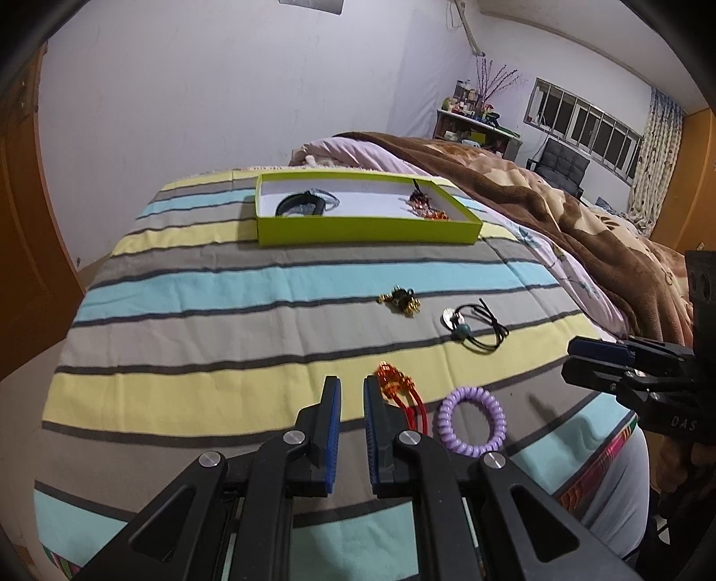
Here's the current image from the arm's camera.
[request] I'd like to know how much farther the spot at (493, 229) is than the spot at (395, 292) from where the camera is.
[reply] 15.7 centimeters
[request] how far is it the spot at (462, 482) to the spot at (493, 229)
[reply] 41.9 centimeters
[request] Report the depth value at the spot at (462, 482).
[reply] 6.2 centimeters
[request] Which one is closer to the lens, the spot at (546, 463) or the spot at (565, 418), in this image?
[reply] The spot at (546, 463)
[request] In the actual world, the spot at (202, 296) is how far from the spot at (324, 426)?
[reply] 17.6 centimeters
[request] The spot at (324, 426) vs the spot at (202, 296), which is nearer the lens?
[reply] The spot at (324, 426)
